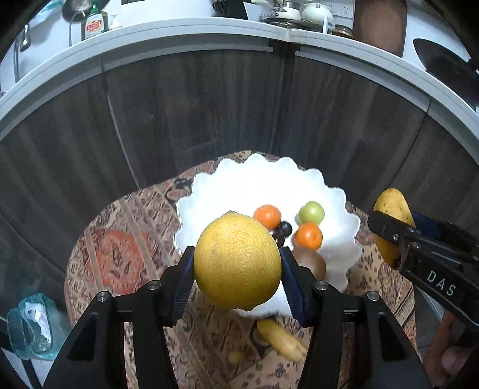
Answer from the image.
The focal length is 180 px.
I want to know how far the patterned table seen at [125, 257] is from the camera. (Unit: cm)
Its depth is about 26.4 cm.
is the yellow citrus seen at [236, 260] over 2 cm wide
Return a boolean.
True
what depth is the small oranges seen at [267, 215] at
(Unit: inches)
11.3 in or so.
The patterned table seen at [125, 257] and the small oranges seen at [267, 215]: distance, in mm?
The distance is about 250 mm.
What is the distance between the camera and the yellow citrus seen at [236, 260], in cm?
I'd estimate 8.7 cm.
